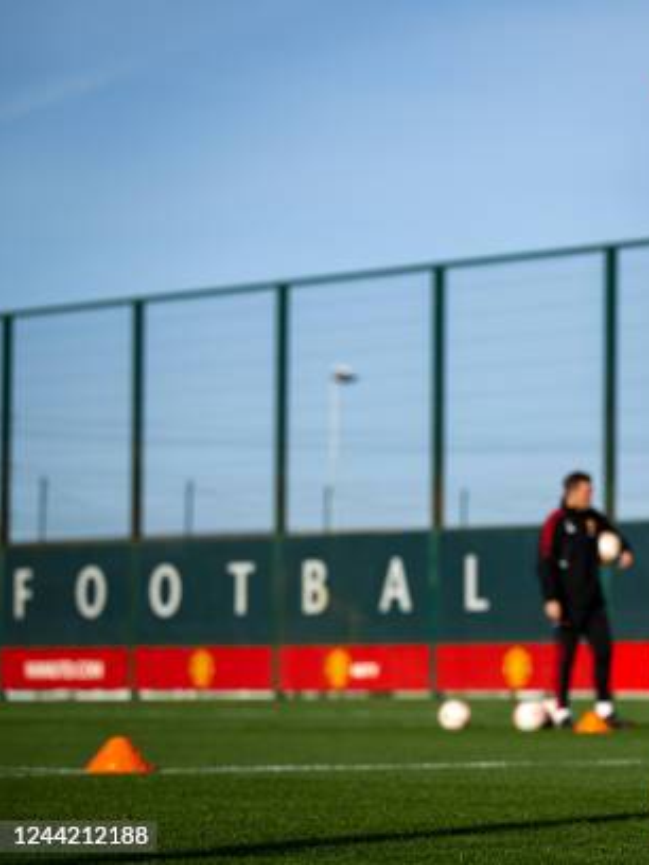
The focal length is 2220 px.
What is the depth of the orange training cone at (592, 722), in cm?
1628.9
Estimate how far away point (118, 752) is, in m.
10.648
